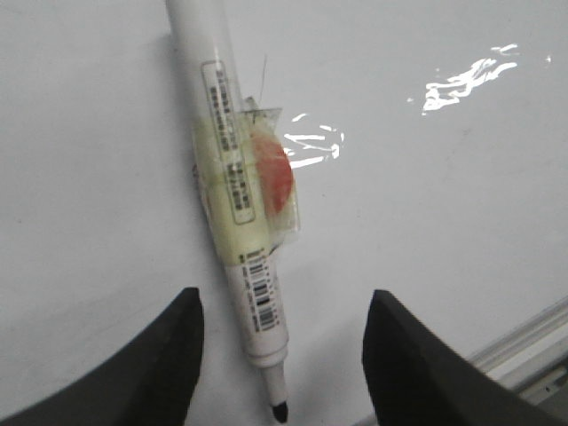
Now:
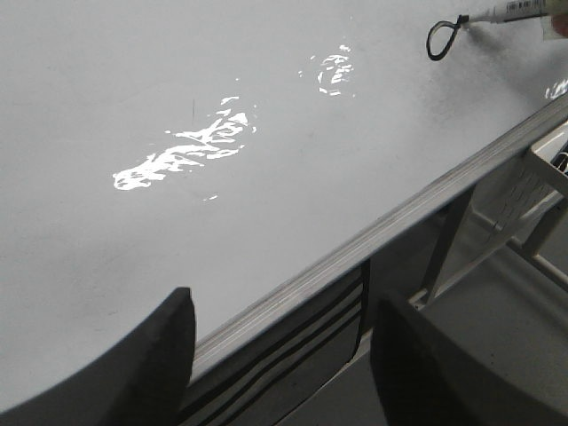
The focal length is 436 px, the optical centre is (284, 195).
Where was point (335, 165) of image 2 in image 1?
[500, 190]
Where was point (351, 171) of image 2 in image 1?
[528, 203]
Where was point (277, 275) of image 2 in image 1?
hidden
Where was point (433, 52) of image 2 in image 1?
out of view
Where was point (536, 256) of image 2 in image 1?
out of view
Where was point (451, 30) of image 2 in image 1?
out of view
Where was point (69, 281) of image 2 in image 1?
[21, 367]
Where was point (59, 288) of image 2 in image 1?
[2, 378]
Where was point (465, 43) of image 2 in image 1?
out of view
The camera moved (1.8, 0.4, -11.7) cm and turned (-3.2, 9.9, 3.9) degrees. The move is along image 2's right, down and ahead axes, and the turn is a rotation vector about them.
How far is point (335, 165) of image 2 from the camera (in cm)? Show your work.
Match in image 1: (500, 190)
Lens distortion: small
Without the rotation = (500, 190) rotated by (3.2, -9.9, -3.9) degrees = (412, 155)
Disparity in x = 412 − 335 = 77 px
Pixels from centre = 412 − 284 = 128 px
Depth = (focal length × move right − pixels from centre × move ahead) ÷ disparity = (436 × 1.8 − 128 × (-11.7)) ÷ 77 = (784.8 − (-1497.6)) ÷ 77 = 2282.4 ÷ 77 = 29.6 cm
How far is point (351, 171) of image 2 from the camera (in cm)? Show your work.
Match in image 1: (528, 203)
Lens distortion: small
Without the rotation = (528, 203) rotated by (3.2, -9.9, -3.9) degrees = (436, 166)
Disparity in x = 436 − 351 = 85 px
Pixels from centre = 436 − 284 = 152 px
Depth = (focal length × move right − pixels from centre × move ahead) ÷ disparity = (436 × 1.8 − 152 × (-11.7)) ÷ 85 = (784.8 − (-1778.4)) ÷ 85 = 2563.2 ÷ 85 = 30.2 cm
